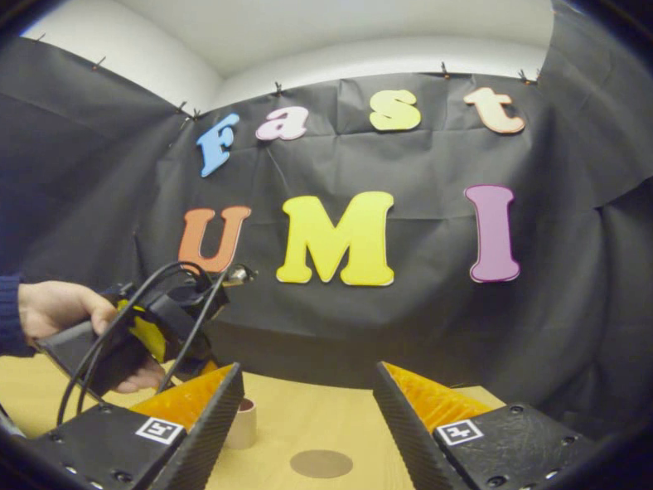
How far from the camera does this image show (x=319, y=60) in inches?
63.89

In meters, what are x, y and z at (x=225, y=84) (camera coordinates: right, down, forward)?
(-0.923, -1.725, 1.956)

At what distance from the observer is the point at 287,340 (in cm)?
74.8

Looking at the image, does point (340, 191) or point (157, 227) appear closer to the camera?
point (340, 191)

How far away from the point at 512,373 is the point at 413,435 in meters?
0.752

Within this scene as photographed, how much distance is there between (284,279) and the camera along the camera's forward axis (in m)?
0.821

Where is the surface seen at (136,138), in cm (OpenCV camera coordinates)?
(-104.8, -68.3, 109.1)

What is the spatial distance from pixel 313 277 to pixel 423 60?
1.571 m

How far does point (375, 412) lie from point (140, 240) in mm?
1261

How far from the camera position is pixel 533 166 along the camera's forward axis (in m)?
0.623

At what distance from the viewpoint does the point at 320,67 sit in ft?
5.202

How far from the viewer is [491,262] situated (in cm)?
60.4

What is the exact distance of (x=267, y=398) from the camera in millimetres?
580

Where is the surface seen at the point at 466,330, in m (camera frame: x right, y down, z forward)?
(0.383, 0.260, 0.620)

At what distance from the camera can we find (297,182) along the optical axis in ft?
3.072

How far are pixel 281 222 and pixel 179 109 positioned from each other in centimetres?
131.8

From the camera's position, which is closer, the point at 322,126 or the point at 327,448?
the point at 327,448

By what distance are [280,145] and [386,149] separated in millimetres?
441

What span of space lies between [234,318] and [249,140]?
888 mm

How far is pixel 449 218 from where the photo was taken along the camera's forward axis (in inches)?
28.06

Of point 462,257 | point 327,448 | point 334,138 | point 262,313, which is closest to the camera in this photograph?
point 327,448

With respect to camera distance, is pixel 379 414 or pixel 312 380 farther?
pixel 312 380

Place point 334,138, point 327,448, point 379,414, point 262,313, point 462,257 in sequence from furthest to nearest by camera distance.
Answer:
point 334,138 > point 262,313 > point 462,257 > point 379,414 > point 327,448
